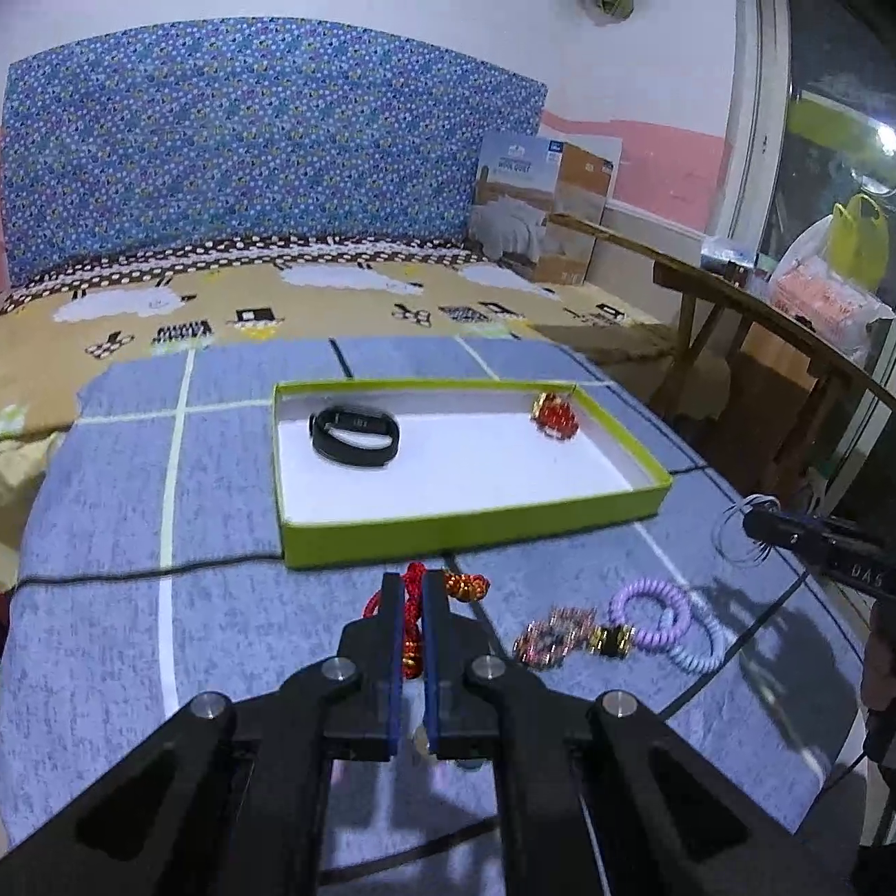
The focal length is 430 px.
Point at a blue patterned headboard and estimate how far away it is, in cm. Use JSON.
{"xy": [265, 138], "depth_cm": 95.3}
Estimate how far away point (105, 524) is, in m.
0.211
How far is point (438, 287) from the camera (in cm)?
99.8
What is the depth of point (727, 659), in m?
0.193
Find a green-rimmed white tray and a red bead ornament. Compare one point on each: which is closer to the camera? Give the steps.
Green-rimmed white tray: at (472, 528), depth: about 23.3 cm
Red bead ornament: at (555, 415), depth: about 36.0 cm
Comparison: 23.3 < 36.0
Closer to the camera: green-rimmed white tray
